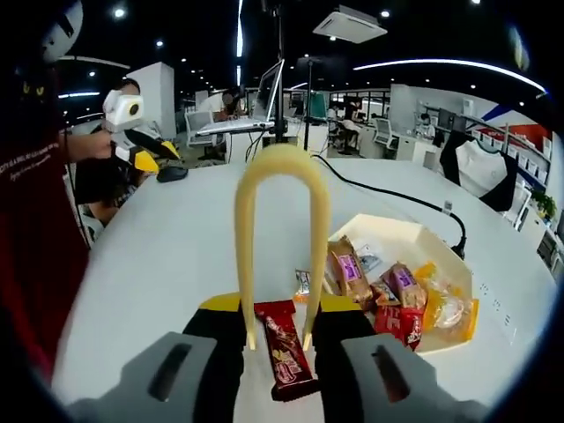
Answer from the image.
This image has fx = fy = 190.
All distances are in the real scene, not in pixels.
[INFO] the spot at (377, 234) ↔ the spot at (137, 247) distance: 355 millimetres
[INFO] range to the spot at (353, 249): 176 millimetres
[INFO] the spot at (159, 97) camera depth: 3119 millimetres
[INFO] excess range of the spot at (137, 247) relative to the spot at (291, 366): 118 millimetres
[INFO] depth at the spot at (377, 234): 234 millimetres
[INFO] depth reading for the spot at (263, 319): 138 millimetres
[INFO] range to the spot at (344, 109): 4243 millimetres
